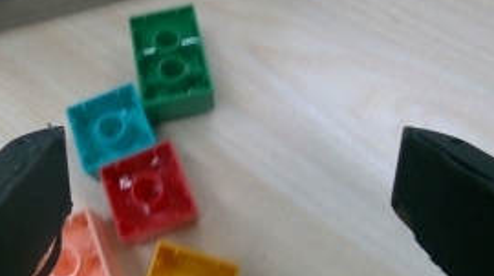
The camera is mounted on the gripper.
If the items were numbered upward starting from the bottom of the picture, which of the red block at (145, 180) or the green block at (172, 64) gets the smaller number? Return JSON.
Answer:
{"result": "the red block"}
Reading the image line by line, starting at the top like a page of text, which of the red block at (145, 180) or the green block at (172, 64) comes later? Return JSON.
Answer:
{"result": "the red block"}
